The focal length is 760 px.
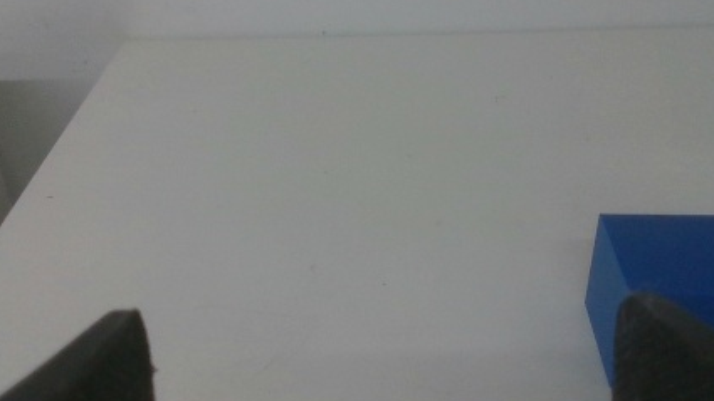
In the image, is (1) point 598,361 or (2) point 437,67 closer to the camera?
(1) point 598,361

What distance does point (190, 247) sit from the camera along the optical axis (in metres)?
0.406

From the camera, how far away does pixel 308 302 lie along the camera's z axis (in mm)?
367

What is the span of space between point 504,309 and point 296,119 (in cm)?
22.0

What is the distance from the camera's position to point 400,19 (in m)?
0.613

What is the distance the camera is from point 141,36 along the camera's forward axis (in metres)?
0.628

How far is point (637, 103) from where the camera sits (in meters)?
0.516

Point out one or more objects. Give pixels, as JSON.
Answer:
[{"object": "blue cube", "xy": [674, 292]}]

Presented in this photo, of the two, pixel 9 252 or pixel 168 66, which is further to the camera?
pixel 168 66

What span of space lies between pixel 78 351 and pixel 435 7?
21.39 inches

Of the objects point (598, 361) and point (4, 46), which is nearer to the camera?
point (598, 361)

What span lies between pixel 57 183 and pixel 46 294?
0.104 metres

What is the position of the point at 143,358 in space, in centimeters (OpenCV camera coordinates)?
(-3.2, 2.4, 11.7)

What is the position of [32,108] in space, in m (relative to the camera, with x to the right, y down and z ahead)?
(-0.284, -0.081, 0.669)

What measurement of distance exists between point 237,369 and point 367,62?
0.316 m

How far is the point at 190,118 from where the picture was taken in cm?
52.5

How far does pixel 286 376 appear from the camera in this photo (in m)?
0.330

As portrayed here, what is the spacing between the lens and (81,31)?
62.7 cm
